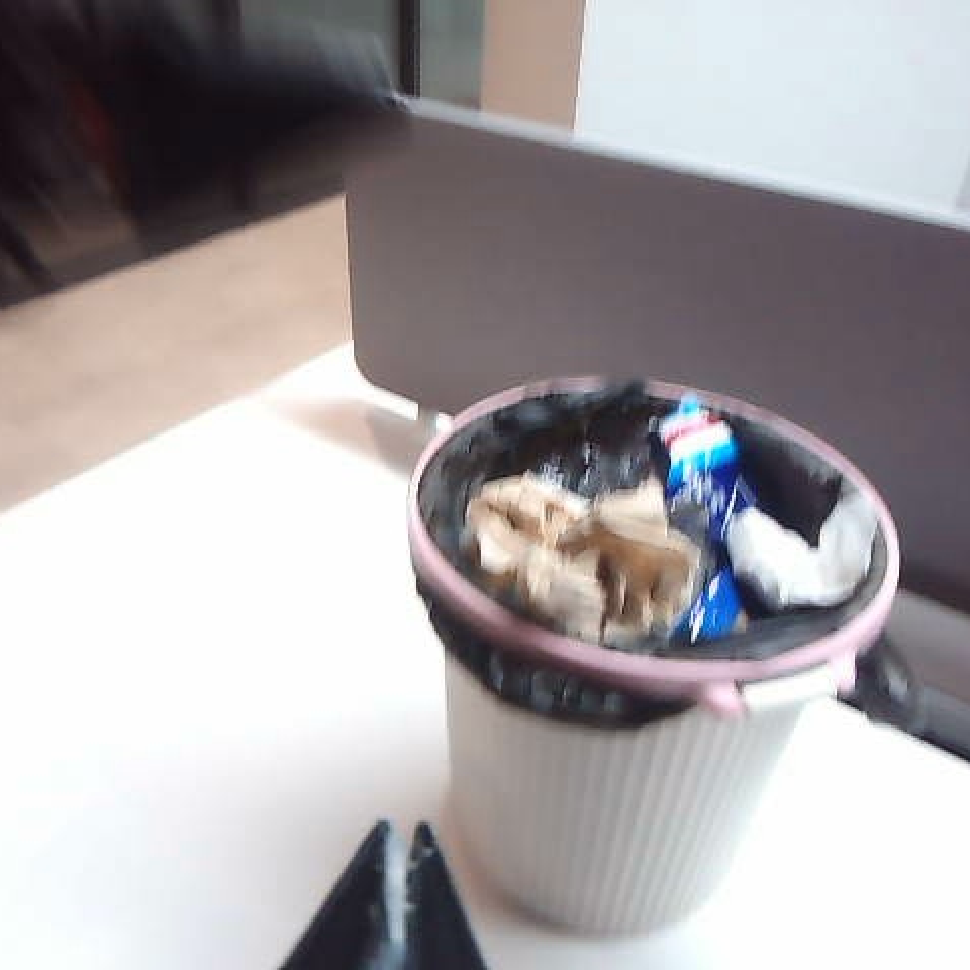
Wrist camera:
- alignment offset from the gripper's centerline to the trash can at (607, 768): right 6 centimeters and down 26 centimeters
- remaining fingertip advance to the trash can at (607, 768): 24 centimeters
